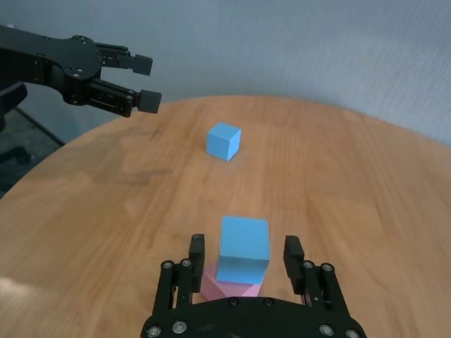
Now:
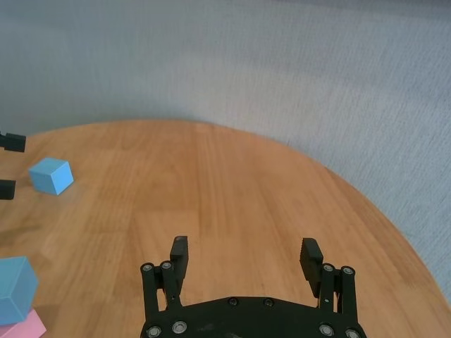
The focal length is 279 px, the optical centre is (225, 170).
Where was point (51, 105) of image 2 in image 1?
[183, 73]
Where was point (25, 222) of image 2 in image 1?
[206, 183]
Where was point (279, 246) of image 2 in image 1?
out of view
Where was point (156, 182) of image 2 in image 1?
[320, 165]
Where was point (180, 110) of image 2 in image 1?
[324, 93]
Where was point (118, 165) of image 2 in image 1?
[277, 141]
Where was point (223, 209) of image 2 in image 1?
[401, 208]
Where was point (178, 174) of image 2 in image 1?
[341, 161]
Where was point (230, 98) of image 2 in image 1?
[392, 87]
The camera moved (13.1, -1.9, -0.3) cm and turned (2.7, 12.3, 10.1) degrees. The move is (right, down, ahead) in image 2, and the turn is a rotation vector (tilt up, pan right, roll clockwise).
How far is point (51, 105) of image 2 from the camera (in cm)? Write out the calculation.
In image 1: (183, 73)
Lens distortion: small
Without the rotation = (183, 73) rotated by (-2.7, -12.3, -10.1) degrees = (104, 96)
Parallax in x = 104 - 51 = 53 px
Pixels from centre = 104 - 225 = -121 px
Depth = (focal length · move right - pixels from centre · move ahead) / parallax = (279 · 13.1 - (-121) · (-0.3)) / 53 = (3654.9 - 36.3) / 53 = 3618.6 / 53 = 68.3 cm
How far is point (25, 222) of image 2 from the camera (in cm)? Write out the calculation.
In image 1: (206, 183)
Lens distortion: small
Without the rotation = (206, 183) rotated by (-2.7, -12.3, -10.1) degrees = (148, 206)
Parallax in x = 148 - 25 = 123 px
Pixels from centre = 148 - 225 = -77 px
Depth = (focal length · move right - pixels from centre · move ahead) / parallax = (279 · 13.1 - (-77) · (-0.3)) / 123 = (3654.9 - 23.1) / 123 = 3631.8 / 123 = 29.5 cm
